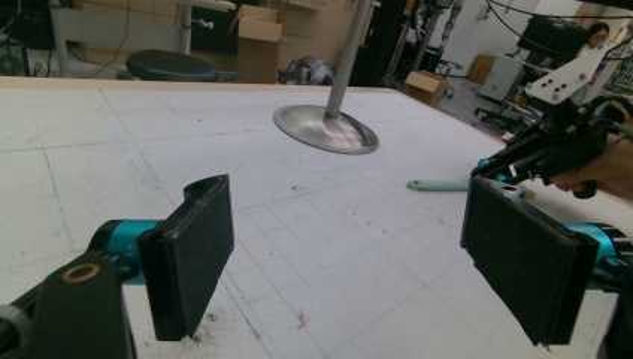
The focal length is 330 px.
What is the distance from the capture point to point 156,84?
0.436 metres

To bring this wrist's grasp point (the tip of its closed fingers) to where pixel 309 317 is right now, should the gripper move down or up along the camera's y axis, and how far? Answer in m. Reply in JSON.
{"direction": "down", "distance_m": 0.073}

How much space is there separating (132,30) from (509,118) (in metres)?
3.341

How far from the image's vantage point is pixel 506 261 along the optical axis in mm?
80

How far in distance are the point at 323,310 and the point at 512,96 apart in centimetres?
406.5

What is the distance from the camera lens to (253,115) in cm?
42.4

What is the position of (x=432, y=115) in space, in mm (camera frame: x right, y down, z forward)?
(237, -130, 664)

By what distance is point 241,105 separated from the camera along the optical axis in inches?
17.61

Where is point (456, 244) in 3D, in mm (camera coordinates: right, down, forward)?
(125, 58, 289)

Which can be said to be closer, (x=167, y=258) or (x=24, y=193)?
(x=167, y=258)

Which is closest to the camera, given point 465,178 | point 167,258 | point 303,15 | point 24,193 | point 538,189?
point 167,258

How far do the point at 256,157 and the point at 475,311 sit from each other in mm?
234

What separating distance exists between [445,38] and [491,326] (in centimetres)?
381.1

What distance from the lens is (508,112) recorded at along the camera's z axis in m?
3.433

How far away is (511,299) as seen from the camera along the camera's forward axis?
78 millimetres

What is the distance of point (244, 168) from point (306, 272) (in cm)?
13.3

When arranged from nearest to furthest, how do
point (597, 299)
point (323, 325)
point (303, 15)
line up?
point (323, 325) → point (597, 299) → point (303, 15)

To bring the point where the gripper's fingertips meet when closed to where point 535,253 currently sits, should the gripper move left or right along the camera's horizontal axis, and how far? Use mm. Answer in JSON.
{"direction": "right", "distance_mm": 38}

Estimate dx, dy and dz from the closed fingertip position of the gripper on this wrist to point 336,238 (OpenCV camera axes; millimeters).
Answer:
(6, 39, 142)

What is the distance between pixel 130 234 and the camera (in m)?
0.074

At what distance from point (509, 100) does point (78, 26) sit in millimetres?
3814

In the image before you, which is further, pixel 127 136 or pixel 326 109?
pixel 326 109

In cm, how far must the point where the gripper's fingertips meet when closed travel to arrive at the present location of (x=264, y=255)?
12.5

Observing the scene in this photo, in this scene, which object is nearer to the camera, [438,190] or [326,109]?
[438,190]

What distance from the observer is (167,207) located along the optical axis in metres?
0.238

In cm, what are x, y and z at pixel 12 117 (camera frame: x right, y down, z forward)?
(-27.0, -5.5, 28.6)

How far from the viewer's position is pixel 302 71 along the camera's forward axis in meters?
2.633
